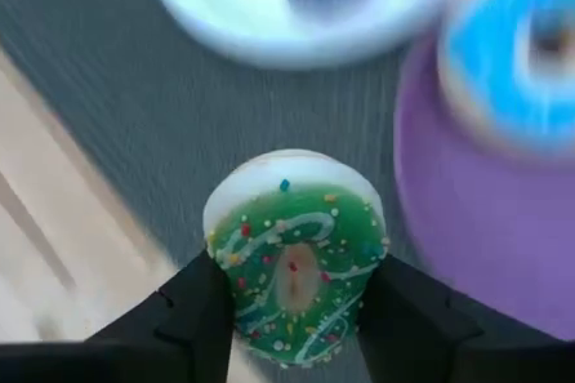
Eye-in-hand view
To grasp the donut near (293, 210), the gripper must open about 3.3 cm.
Of the two, the donut near (293, 210) and the purple plate, the farther is the purple plate.
